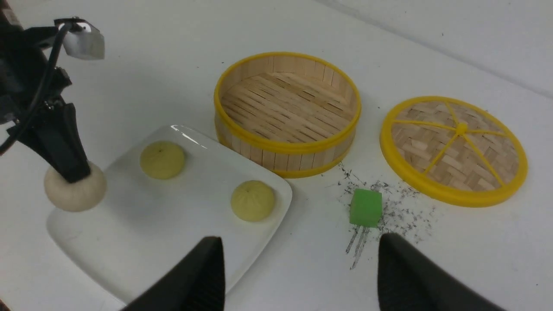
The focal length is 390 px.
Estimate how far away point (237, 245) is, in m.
0.481
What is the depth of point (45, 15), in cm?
80.1
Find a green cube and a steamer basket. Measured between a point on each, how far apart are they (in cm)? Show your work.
Green cube: pixel (365, 207), depth ≈ 49.8 cm
Steamer basket: pixel (285, 151), depth ≈ 52.3 cm
Gap in the image plane ≈ 12.5 cm
Depth gap = 52.3 - 49.8 = 2.5 cm
Total distance = √(gap in the image plane² + depth gap²) = √(12.5² + 2.5²) = 12.7 cm
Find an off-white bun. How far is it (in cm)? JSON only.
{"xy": [75, 192], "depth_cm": 40.0}
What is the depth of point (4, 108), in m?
0.336
